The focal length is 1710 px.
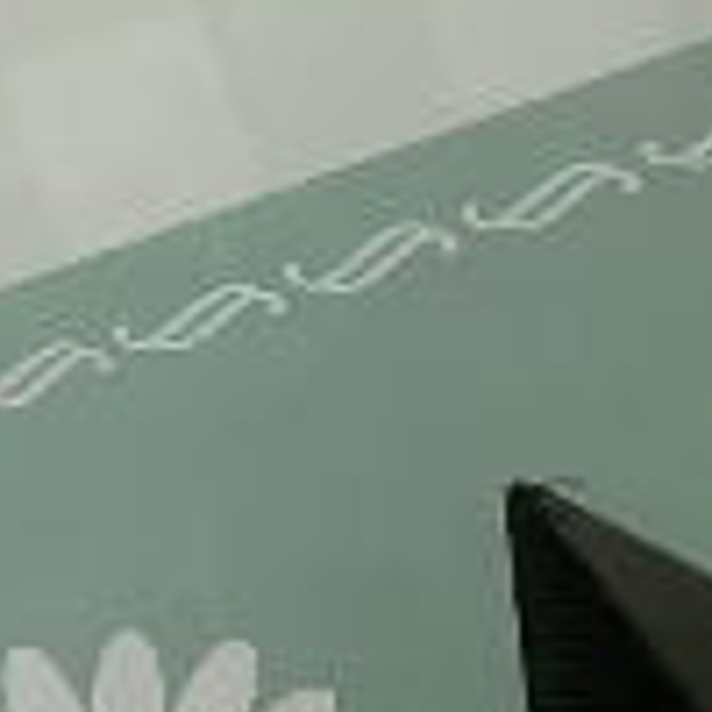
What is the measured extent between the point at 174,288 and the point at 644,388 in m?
0.091

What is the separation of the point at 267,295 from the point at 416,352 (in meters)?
0.030

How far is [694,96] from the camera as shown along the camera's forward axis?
1.033ft

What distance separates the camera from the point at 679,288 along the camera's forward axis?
326 mm

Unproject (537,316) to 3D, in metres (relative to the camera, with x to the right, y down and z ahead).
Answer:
(0.034, -0.007, 0.326)

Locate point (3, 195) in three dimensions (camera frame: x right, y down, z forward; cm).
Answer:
(-6.4, -2.9, 30.9)

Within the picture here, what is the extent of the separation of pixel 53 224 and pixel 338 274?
54mm

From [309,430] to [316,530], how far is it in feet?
0.068

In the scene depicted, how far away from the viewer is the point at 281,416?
32.8 cm

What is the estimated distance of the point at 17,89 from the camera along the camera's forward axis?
30.3 cm

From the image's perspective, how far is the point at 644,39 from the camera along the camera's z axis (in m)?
0.311

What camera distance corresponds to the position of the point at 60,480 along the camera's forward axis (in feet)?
1.076

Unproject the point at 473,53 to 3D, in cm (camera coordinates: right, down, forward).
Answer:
(2.1, -5.4, 30.9)

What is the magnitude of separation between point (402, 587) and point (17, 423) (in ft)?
0.270

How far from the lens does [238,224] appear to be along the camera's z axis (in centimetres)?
31.5

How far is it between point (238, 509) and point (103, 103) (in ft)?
0.274

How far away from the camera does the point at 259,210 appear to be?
0.315 m

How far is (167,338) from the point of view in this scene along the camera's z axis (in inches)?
12.63
